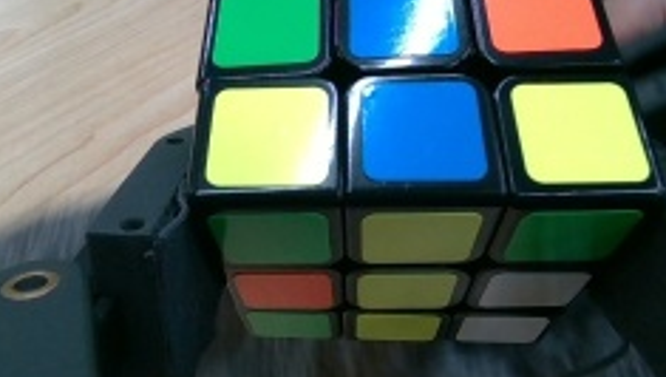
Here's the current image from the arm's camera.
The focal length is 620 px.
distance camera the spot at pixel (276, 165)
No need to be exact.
68 mm.
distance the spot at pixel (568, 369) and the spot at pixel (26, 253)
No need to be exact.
198 mm.
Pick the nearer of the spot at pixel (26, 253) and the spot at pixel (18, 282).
The spot at pixel (18, 282).
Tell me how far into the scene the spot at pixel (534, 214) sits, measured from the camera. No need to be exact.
78 mm.
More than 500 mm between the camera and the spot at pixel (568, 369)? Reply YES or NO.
NO.
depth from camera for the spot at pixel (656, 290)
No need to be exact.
80 mm.
